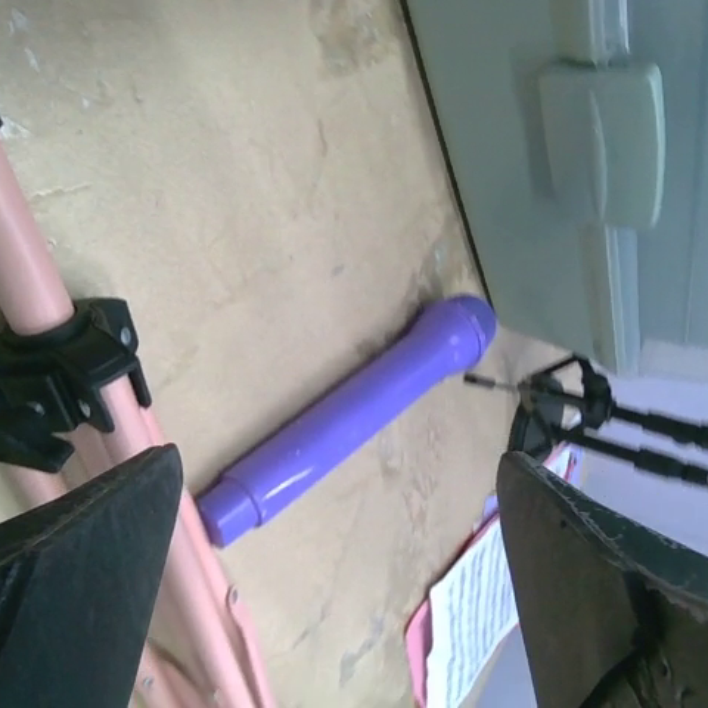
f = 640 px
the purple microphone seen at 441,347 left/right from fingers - 5.1 centimetres right
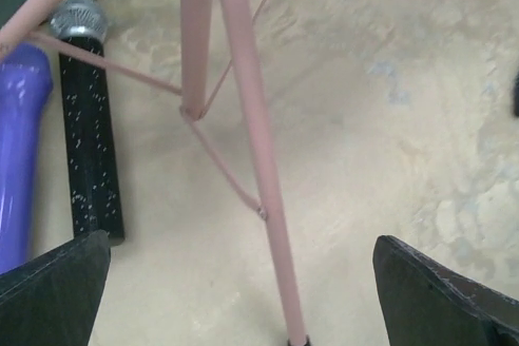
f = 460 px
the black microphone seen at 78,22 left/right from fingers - 15.7 centimetres left
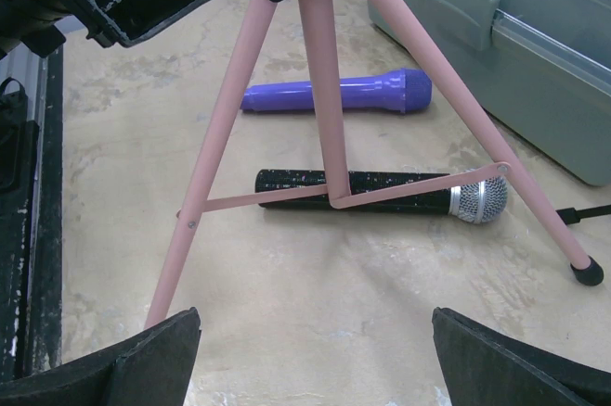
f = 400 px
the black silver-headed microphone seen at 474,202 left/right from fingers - 13.8 centimetres right
